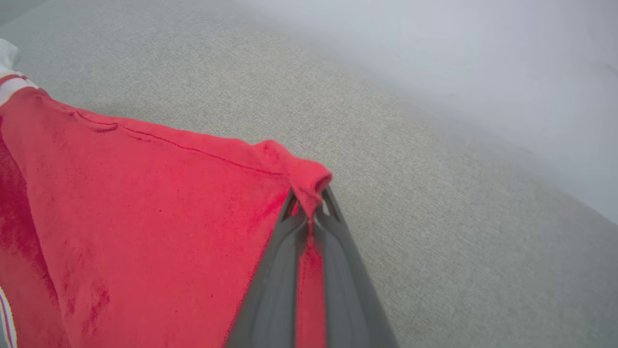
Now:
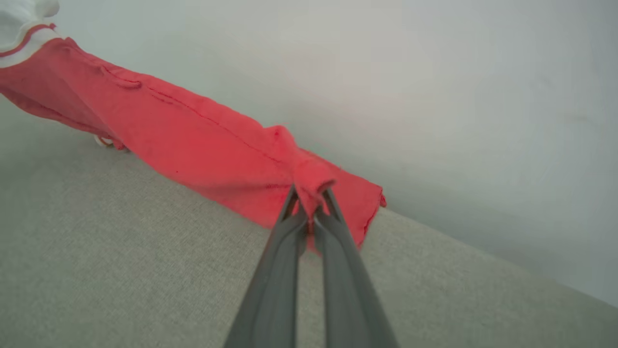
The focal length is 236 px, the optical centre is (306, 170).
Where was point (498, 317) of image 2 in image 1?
[518, 176]
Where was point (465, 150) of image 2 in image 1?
[520, 75]
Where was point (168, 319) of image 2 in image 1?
[307, 134]
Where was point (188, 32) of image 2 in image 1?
out of view
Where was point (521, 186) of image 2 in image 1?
[555, 113]
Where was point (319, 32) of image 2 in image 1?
out of view
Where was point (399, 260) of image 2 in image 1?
[456, 134]
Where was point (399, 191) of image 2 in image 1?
[449, 110]
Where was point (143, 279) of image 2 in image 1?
[285, 111]
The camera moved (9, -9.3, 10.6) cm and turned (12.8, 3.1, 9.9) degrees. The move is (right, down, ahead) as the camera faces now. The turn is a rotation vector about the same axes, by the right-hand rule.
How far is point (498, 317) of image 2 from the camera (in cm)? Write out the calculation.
Same point in image 1: (518, 176)
Lens distortion: too large to triangulate
Depth by eye ≈ 18.5 cm
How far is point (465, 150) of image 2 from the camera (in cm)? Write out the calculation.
Same point in image 1: (520, 75)
Lens distortion: too large to triangulate
Depth by eye ≈ 29.8 cm
